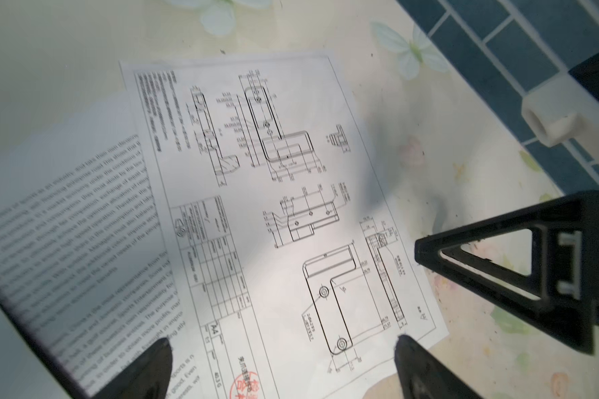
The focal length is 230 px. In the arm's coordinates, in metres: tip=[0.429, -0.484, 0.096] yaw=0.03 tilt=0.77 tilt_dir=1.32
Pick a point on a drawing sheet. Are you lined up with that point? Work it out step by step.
Drawing sheet: at (302, 285)
Spot straight below the gripper: (251, 317)
Gap right in the image ≈ 0.041 m
Gap up in the image ≈ 0.021 m
Image right, in the arm's axes = (cos(yaw), sin(yaw)) = (cos(0.03), sin(0.03)) = (1.000, 0.030)
Image up, in the arm's axes = (-sin(yaw), cos(yaw)) = (-0.030, 1.000)
Move = gap right × image right + gap up × image up = 0.041 × (1.000, 0.030) + 0.021 × (-0.030, 1.000) = (0.040, 0.022) m
New position = tip + move = (0.429, -0.484) + (0.040, 0.022) = (0.469, -0.462) m
Length of the move = √(0.040² + 0.022²) = 0.046 m
Lined up (within 0.02 m)? 0.046 ≥ 0.02, so no
